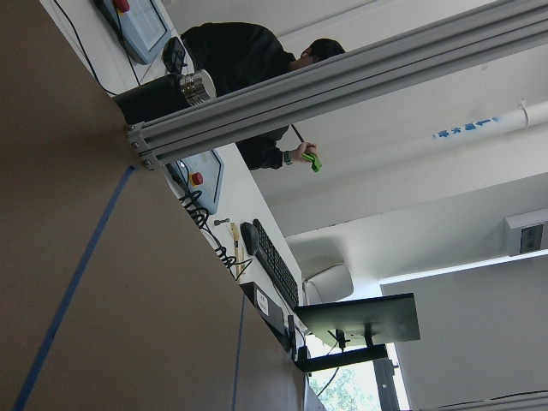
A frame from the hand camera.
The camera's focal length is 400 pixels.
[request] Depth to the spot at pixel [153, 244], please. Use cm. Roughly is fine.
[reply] 58 cm.
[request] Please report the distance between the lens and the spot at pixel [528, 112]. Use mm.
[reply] 2313 mm.
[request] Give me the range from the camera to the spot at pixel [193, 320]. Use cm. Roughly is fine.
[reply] 63 cm.
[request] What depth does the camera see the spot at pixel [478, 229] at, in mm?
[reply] 2503 mm.
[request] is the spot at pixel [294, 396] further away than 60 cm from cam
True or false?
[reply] True.
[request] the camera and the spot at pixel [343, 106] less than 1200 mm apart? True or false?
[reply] True.
